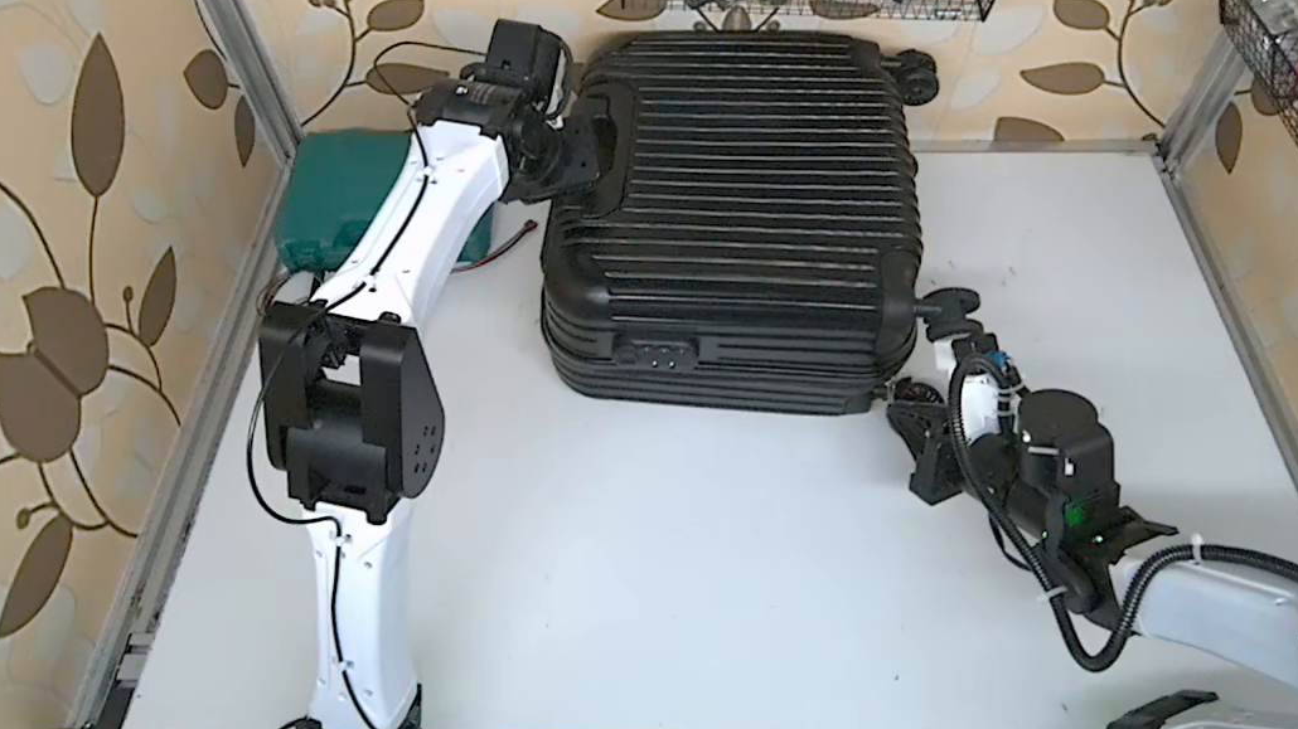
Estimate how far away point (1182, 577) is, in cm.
58.9
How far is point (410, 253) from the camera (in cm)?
59.0
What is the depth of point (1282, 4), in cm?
88.7
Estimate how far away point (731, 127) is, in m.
0.982
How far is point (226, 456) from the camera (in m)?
0.969
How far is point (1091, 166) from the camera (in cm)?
120.2
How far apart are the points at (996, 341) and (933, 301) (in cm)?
7.6
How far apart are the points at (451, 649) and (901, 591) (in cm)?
43.4
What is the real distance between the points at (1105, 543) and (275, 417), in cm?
57.8
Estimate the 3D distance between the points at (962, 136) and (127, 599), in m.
1.113
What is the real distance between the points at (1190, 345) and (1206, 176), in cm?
28.1
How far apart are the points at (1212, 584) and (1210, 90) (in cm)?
81.1
